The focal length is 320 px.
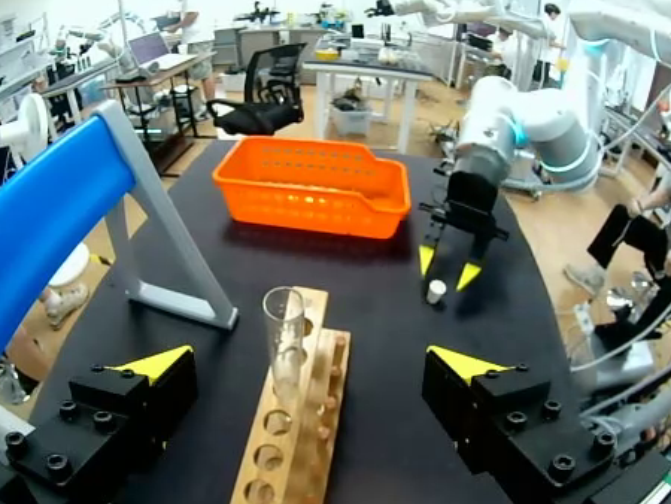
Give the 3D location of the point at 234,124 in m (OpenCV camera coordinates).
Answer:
(-0.566, -0.728, 1.638)

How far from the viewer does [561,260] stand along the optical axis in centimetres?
160.5

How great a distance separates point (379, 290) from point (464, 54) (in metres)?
4.50

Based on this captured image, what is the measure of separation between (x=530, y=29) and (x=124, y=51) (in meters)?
3.02

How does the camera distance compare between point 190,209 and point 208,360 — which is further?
point 190,209

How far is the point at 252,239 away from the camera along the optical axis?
0.47 metres

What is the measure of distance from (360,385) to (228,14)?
18.219 feet

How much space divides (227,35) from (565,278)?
5139mm

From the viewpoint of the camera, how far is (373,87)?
321.6 centimetres

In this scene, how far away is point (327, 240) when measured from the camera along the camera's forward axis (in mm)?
483

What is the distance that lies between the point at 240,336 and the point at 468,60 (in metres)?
4.77

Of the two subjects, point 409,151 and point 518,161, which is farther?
point 409,151

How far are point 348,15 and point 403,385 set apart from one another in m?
4.23

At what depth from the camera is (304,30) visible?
3.19 m

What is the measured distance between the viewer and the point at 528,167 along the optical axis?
1.92m

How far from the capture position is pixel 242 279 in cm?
41.8

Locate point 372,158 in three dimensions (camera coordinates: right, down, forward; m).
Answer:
(0.066, -0.162, 0.536)

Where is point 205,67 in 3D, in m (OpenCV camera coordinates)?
(-1.126, -1.628, 2.281)

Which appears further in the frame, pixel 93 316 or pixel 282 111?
pixel 282 111

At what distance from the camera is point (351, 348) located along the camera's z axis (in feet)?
1.18

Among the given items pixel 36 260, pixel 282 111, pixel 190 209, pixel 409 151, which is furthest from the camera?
pixel 409 151

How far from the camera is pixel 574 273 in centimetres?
148.3

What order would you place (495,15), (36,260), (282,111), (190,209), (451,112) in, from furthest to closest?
(451,112)
(282,111)
(495,15)
(190,209)
(36,260)
